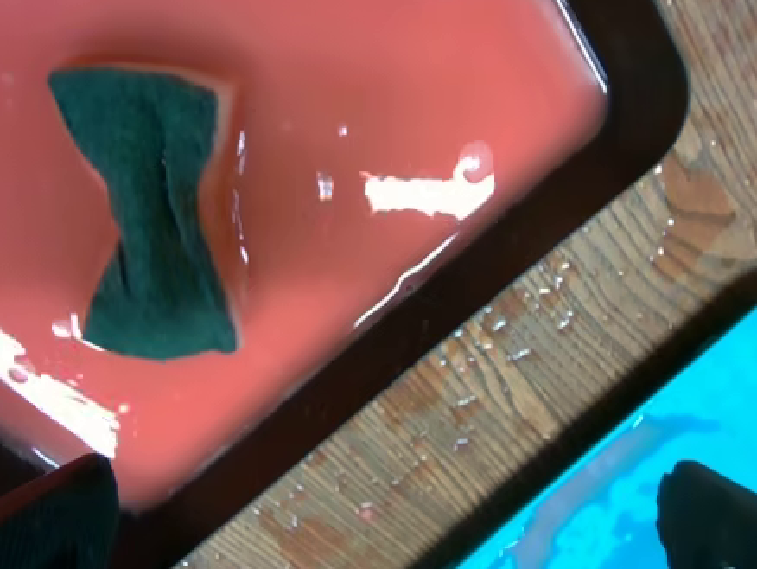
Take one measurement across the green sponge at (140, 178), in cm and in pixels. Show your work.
Actual size ≈ 9.1 cm
Edges: (131, 71), (156, 361)
Size in the image = sqrt((156 - 131)^2 + (361 - 71)^2) = 291 px
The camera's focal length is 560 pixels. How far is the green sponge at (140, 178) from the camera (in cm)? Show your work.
Distance from the camera = focal length * actual size / size in the image = 560 * 9.1 / 291 = 17.5 cm
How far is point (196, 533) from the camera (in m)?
0.205
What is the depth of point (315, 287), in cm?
21.3
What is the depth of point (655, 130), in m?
0.191
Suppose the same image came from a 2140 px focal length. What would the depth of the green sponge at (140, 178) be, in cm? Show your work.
Distance from the camera = focal length * actual size / size in the image = 2140 * 9.1 / 291 = 66.9 cm
